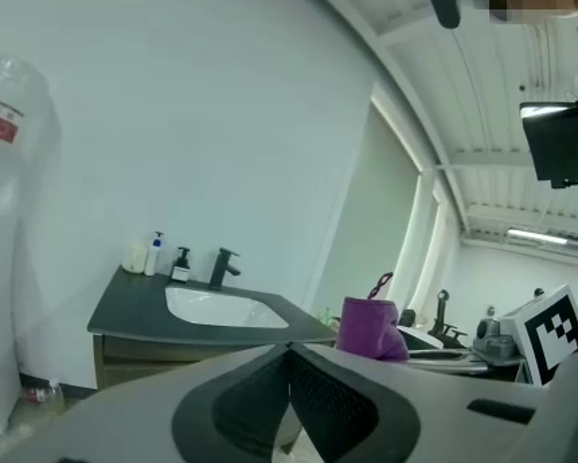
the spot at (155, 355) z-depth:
0.37 meters.
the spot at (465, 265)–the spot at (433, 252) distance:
1.34 meters.
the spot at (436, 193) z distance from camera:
2.77 meters.
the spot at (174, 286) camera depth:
0.72 meters.
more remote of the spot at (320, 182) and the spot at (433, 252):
The spot at (433, 252).
